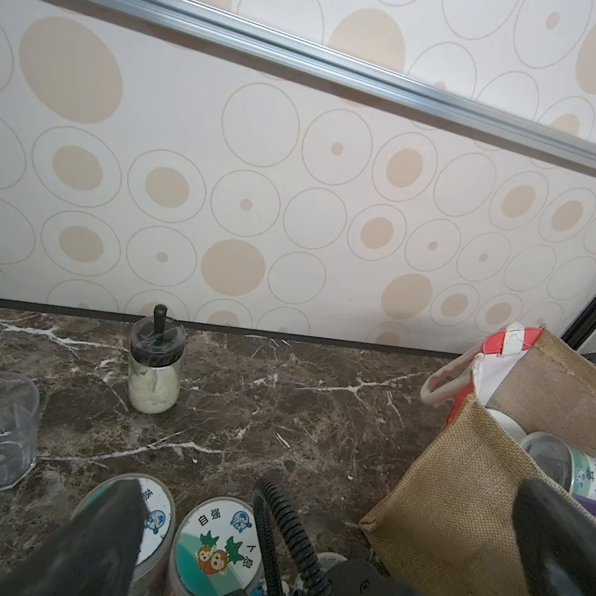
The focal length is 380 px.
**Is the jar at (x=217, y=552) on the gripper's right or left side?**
Left.

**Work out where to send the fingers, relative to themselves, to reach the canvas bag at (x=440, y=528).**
Right by 11.3cm, down by 29.0cm and forward by 17.6cm.

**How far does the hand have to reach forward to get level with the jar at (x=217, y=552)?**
13.7cm.

